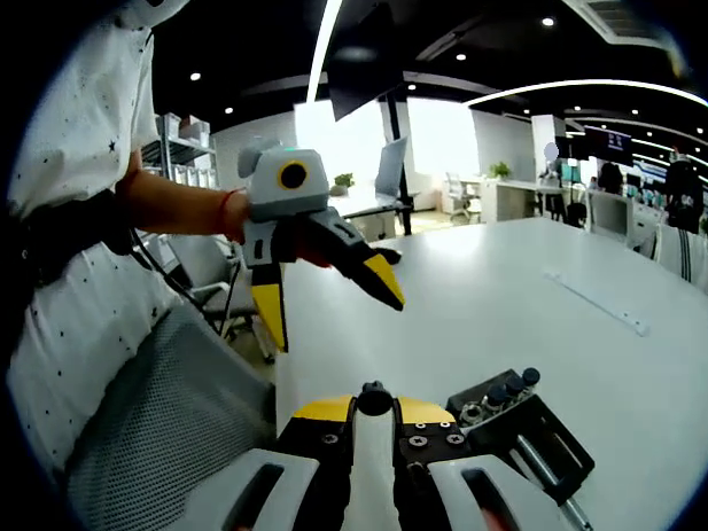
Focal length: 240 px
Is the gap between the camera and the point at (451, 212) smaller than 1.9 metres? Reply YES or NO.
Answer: NO
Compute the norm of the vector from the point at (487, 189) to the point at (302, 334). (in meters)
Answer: About 4.14 metres, straight-line.
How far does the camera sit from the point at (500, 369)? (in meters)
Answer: It's about 0.25 metres away.
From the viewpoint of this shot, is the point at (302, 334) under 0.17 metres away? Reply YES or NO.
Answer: NO
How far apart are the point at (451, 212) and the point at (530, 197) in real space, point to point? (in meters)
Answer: roughly 1.61 metres
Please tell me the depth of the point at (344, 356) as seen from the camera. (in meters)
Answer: About 0.33 metres.
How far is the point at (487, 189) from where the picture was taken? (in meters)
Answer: Close to 3.52 metres.
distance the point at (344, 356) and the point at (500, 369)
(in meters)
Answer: The distance is about 0.21 metres.
